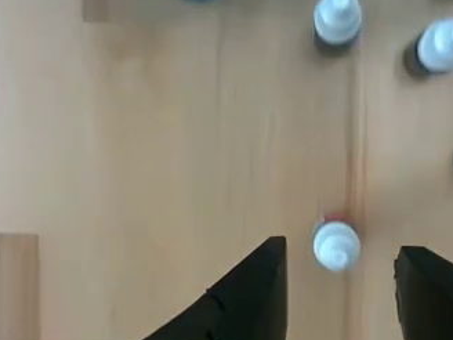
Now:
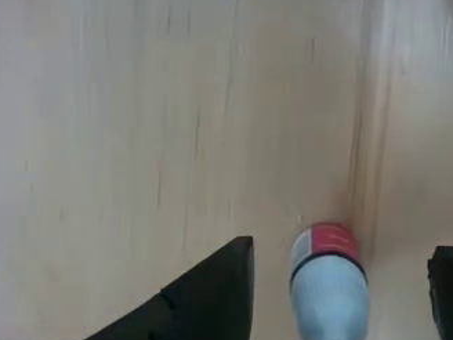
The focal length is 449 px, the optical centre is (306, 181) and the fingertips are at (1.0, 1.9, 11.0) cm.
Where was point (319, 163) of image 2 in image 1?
[327, 174]
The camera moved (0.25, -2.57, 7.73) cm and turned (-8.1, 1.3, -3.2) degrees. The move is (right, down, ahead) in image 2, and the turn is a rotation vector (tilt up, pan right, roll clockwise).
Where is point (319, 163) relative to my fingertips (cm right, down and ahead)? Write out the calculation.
Same point in image 1: (327, 174)
Lens distortion: small
Without the rotation = (327, 174) rotated by (8.1, -1.3, 3.2) degrees = (319, 111)
Disparity in y = 111 - 163 = -52 px
Pixels from centre = 111 - 181 = -70 px
Depth = (focal length * move down - pixels from centre * move ahead) / disparity = (449 * (-2.57) - (-70) * 7.73) / (-52) = (-1153.93 - (-541.1)) / (-52) = -612.83 / (-52) = 11.8 cm
Right of the camera = (x - centre x) * depth / focal length = (319 - 306) * 11.8 / 449 = 0.3 cm
Down from the camera = (y - centre y) * depth / focal length = (163 - 181) * 11.8 / 449 = -0.5 cm
Offset = (right, down, depth) - fingertips = (0.3, -0.5, 11.8) - (1.0, 1.9, 11.0) = (-0.7, -2.4, 0.8) cm
Between the fingers? no
